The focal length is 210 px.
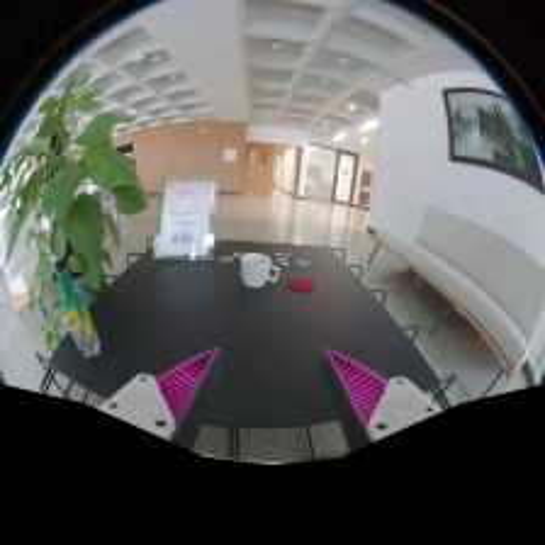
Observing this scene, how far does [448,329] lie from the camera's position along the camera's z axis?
1070 mm

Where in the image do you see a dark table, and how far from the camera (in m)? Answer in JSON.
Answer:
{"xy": [232, 329], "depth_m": 0.461}

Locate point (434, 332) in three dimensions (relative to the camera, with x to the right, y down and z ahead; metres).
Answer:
(1.015, 0.378, 1.002)

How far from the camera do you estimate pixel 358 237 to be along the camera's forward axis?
3485 mm

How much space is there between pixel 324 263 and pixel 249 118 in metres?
7.18

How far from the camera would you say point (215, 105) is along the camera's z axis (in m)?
4.22

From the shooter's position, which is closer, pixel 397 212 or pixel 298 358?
pixel 298 358

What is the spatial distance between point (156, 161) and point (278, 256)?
8194mm

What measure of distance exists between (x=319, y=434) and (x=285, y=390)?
0.42m

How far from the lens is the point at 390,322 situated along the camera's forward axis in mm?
543

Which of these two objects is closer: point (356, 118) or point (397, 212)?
point (397, 212)

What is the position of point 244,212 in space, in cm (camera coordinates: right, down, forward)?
(-61.3, -128.0, 447.2)

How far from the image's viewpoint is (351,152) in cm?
663.7

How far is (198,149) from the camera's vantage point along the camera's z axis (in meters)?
6.45

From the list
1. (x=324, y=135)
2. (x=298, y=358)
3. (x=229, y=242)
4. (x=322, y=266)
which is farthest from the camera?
(x=324, y=135)

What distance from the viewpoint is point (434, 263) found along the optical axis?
3.853 ft

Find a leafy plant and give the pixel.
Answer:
(66,183)

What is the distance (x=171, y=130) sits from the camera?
595.8cm

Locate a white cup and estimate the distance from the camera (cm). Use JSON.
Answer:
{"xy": [256, 271], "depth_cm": 62.0}

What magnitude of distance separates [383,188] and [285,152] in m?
5.18
